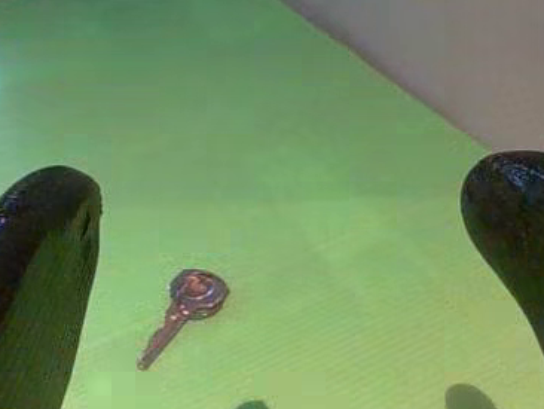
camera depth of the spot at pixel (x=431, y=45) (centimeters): 31
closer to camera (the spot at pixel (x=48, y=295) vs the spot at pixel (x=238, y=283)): spot at pixel (x=48, y=295)
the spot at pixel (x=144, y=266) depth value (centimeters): 26
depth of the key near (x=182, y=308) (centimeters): 24
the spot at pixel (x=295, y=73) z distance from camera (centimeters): 39
